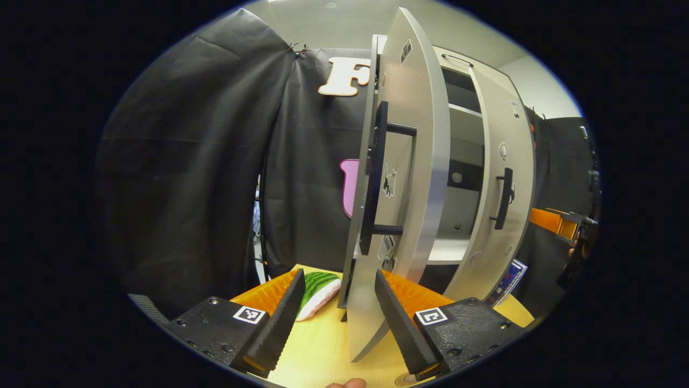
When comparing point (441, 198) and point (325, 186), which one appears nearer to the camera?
point (441, 198)

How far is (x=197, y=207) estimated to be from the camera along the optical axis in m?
0.35

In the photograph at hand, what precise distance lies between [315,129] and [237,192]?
0.43 metres

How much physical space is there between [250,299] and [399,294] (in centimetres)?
9.5

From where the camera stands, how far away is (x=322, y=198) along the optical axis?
28.94 inches

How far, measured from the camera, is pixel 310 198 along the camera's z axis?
744mm

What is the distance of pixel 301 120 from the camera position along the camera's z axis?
0.68m

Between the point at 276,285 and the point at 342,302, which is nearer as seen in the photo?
the point at 276,285

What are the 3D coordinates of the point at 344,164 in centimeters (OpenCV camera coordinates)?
(0.1, -14.8, 69.0)

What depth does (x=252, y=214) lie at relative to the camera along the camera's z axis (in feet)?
2.03

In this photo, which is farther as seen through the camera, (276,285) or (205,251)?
(205,251)

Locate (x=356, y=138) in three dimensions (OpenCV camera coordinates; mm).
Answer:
(49, -269, 663)

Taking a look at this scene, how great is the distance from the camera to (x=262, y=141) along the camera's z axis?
22.74 inches

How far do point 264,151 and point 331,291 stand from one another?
0.64 meters

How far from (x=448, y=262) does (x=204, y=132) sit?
0.73 meters

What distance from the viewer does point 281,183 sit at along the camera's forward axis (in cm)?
69.2

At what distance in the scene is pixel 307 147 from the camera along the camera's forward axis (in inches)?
27.67
